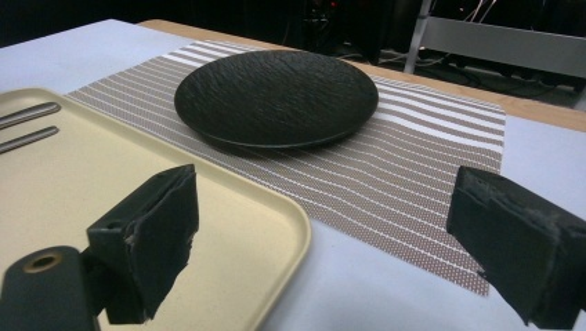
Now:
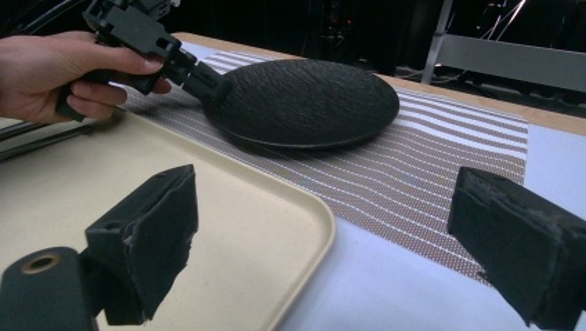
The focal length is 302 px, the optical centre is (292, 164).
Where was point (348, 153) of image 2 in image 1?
[326, 151]
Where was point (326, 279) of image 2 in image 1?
[302, 286]
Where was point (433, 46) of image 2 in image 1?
[417, 29]
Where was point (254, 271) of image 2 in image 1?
[229, 280]
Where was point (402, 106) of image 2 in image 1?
[382, 99]
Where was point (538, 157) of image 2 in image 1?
[514, 151]
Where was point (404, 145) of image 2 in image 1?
[383, 140]
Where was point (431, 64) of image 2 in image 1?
[415, 47]
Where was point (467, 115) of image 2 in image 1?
[447, 106]
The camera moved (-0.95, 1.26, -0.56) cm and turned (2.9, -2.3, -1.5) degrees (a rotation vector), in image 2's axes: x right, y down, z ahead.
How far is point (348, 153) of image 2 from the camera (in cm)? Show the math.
In image 1: (326, 151)
Lens distortion: small
With the camera's turn undone = (326, 151) rotated by (-2.9, 2.3, 1.5) degrees = (338, 167)
Disparity in y = 167 − 153 = 14 px
Pixels from centre = 167 − 164 = 3 px
Depth = (focal length × move down − pixels from centre × move ahead) ÷ disparity = (302 × 1.26 − 3 × (-0.56)) ÷ 14 = (380.52 − (-1.68)) ÷ 14 = 382.2 ÷ 14 = 27.3 cm
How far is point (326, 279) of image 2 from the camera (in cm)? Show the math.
In image 1: (302, 286)
Lens distortion: small
With the camera's turn undone = (302, 286) rotated by (-2.9, 2.3, 1.5) degrees = (311, 305)
Disparity in y = 305 − 279 = 26 px
Pixels from centre = 305 − 164 = 141 px
Depth = (focal length × move down − pixels from centre × move ahead) ÷ disparity = (302 × 1.26 − 141 × (-0.56)) ÷ 26 = (380.52 − (-78.96)) ÷ 26 = 459.48 ÷ 26 = 17.7 cm
